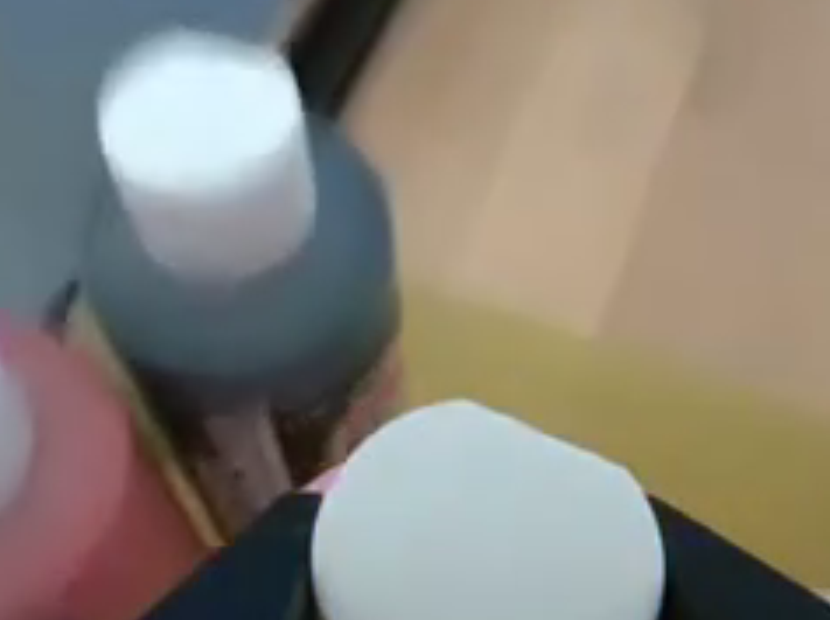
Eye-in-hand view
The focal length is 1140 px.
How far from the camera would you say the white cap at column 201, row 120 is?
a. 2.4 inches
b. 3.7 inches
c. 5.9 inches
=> c.
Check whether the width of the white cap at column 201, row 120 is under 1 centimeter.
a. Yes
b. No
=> b.
